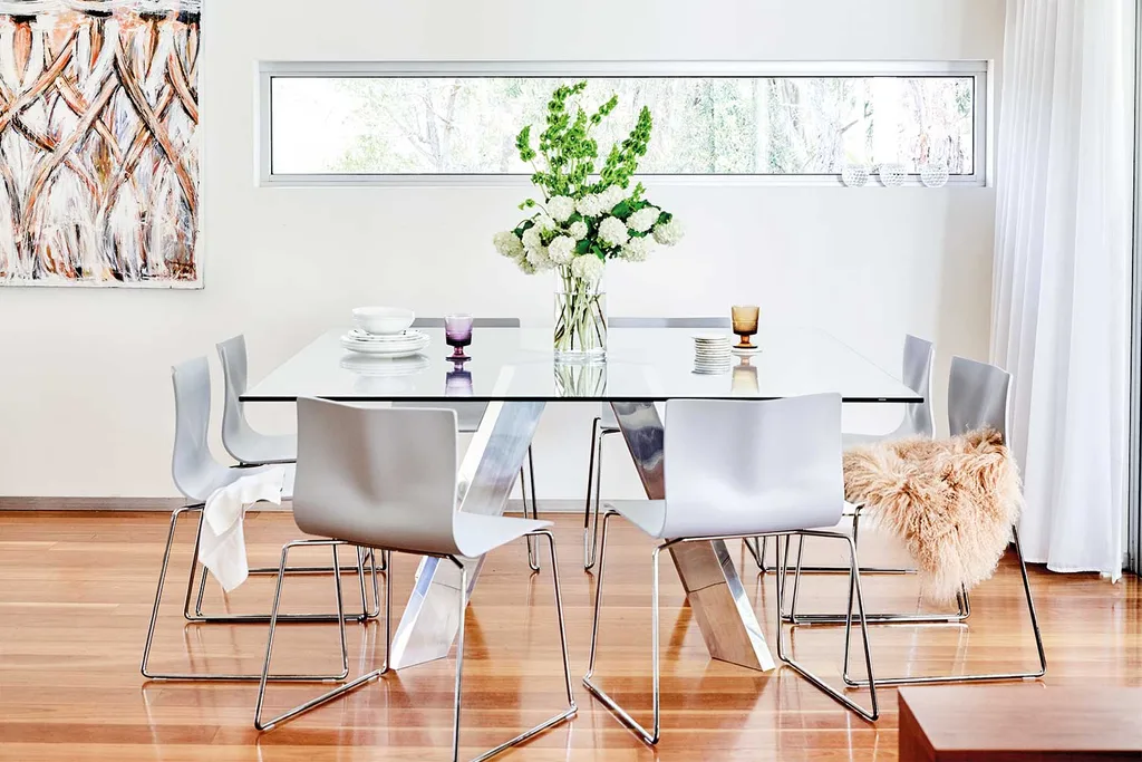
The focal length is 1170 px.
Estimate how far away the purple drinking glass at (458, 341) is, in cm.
342.6
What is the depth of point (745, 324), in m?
3.646
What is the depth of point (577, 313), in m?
3.398
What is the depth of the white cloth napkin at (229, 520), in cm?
299.8
